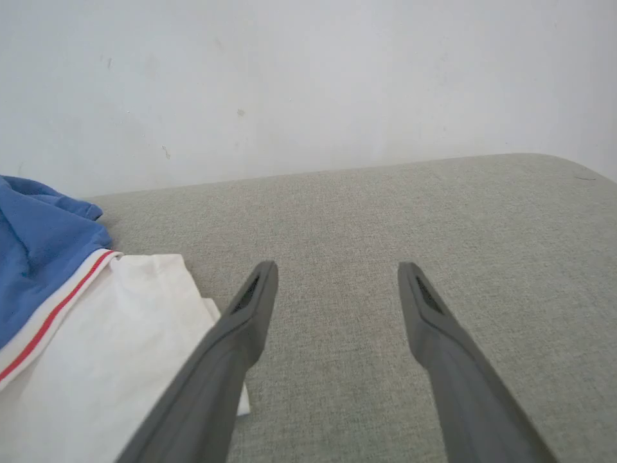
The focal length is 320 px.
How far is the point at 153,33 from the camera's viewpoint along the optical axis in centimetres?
40.8

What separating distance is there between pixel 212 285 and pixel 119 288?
54 mm

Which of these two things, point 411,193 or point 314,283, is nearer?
point 314,283

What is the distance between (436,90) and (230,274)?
1.351ft

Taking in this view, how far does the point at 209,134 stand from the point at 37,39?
0.227m

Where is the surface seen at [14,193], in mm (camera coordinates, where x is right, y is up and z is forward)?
(-223, 29, 254)

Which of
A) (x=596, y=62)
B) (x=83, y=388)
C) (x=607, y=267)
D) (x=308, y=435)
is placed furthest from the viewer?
(x=596, y=62)

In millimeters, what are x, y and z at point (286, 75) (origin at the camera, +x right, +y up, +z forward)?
(-30, 214, 441)

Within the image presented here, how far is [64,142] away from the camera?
1.604 feet

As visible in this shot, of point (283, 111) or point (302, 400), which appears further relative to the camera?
point (283, 111)

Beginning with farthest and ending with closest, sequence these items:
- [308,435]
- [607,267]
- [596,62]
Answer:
[596,62] → [607,267] → [308,435]

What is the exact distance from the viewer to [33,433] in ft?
0.487

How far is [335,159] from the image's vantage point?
20.41 inches

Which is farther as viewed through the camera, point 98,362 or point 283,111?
point 283,111

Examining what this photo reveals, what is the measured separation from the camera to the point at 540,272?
0.658ft

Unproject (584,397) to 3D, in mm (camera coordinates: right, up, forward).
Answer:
(128, -78, 134)

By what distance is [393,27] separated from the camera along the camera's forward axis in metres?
0.406

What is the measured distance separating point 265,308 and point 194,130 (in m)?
0.455

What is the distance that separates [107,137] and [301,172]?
287 millimetres

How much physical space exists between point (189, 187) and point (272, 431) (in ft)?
0.975

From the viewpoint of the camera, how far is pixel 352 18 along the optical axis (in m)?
0.401

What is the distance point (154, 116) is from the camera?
18.49 inches

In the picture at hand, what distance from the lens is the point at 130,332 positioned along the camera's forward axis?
184mm
